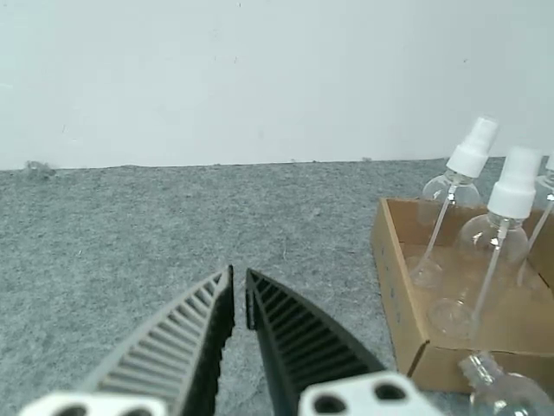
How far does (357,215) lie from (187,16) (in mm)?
253

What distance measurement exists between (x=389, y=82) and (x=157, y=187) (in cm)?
27.7

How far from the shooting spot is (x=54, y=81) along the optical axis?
1.310 ft

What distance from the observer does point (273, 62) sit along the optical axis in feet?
1.352

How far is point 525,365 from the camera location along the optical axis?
0.222 meters

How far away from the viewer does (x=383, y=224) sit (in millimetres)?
312

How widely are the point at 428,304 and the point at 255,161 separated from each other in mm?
256

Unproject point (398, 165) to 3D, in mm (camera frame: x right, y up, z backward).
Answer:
(140, 53, -447)

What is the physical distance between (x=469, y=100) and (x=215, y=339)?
1.504 ft

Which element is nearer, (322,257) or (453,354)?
(453,354)

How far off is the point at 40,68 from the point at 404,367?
42.3 cm

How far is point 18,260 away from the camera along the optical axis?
1.013 ft

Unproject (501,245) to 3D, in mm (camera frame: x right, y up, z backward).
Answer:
(141, -22, -246)

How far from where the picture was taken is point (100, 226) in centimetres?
34.1

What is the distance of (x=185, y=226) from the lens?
1.128ft

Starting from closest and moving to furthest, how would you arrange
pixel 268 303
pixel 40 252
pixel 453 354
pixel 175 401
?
pixel 175 401 < pixel 268 303 < pixel 453 354 < pixel 40 252

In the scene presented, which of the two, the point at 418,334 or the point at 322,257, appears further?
the point at 322,257

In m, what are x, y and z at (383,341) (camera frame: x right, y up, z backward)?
(0.073, -0.088, -0.267)

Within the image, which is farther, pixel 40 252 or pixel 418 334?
pixel 40 252

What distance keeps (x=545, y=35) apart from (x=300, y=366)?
0.503 m

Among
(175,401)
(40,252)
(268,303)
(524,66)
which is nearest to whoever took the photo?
(175,401)

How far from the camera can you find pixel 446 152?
48.9 centimetres

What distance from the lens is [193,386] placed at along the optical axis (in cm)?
8.0
